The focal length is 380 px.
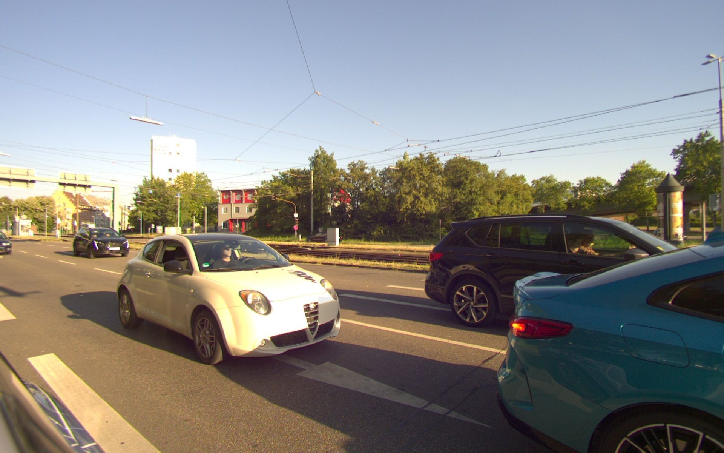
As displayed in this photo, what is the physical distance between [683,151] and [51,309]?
77.5 meters

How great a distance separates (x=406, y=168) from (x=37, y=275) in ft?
127

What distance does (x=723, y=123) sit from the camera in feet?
92.7

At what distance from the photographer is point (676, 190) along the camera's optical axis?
2672 cm

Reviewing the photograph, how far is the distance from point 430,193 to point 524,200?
24.1m

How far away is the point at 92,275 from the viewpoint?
1304 cm

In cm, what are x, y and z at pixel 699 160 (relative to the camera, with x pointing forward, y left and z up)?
(5660, -5160, 944)

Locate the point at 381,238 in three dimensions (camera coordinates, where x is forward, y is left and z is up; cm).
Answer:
(4967, -336, -163)

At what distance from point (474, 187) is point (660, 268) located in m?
47.5

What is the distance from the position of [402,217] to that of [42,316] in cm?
4262

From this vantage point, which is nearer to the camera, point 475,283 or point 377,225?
point 475,283

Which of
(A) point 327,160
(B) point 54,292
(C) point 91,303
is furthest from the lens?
(A) point 327,160

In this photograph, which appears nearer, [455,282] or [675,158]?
[455,282]

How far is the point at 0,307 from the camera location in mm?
7557

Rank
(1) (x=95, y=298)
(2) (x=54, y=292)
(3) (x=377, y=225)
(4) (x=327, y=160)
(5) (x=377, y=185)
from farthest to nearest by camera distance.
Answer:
(4) (x=327, y=160) → (5) (x=377, y=185) → (3) (x=377, y=225) → (2) (x=54, y=292) → (1) (x=95, y=298)

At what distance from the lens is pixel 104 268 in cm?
1536

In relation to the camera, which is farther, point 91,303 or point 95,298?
point 95,298

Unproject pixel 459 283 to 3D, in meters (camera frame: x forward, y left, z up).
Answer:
(5.81, -1.58, -0.88)

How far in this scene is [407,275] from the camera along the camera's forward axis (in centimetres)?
1280

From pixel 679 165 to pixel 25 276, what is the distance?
77316mm

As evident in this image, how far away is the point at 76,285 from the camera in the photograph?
35.2 feet

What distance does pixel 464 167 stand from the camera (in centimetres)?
4748

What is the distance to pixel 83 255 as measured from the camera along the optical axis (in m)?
20.9
